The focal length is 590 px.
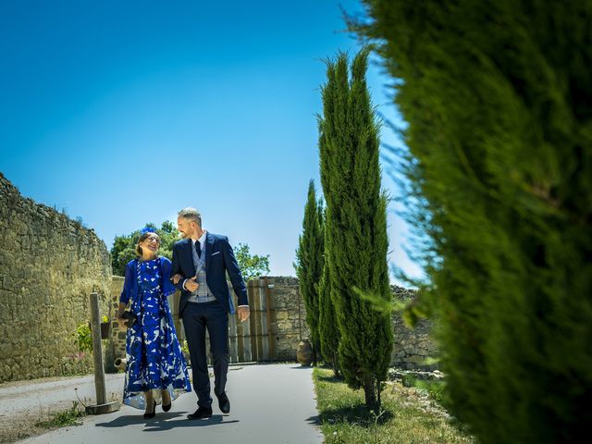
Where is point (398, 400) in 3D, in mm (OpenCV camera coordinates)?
(1249, 2187, 7195)

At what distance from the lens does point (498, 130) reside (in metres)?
1.33

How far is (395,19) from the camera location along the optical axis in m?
1.67

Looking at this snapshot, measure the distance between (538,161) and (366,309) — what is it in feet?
16.1

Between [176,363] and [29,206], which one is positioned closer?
[176,363]

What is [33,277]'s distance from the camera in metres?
13.6

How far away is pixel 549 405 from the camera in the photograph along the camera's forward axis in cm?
127

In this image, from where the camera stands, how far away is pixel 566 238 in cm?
125

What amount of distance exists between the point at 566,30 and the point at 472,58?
0.86 ft

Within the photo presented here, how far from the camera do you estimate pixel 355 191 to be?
20.6 feet

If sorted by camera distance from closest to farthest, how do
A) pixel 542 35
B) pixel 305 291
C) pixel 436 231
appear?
pixel 542 35, pixel 436 231, pixel 305 291

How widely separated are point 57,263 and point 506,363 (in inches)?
599

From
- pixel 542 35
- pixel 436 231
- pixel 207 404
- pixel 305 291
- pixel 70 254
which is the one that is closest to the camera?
pixel 542 35

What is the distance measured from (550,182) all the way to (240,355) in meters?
15.3

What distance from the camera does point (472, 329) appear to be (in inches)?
63.3

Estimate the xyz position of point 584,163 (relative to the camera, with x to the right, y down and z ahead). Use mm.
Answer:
(609, -124, 1245)

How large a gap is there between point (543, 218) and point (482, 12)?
54 centimetres

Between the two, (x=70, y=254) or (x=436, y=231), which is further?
(x=70, y=254)

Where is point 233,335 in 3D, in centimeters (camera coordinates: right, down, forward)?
(-170, 309, 1608)

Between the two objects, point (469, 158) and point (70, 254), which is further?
point (70, 254)

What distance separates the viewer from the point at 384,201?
622cm

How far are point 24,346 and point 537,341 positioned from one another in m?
13.5

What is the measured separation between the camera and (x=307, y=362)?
1350 centimetres
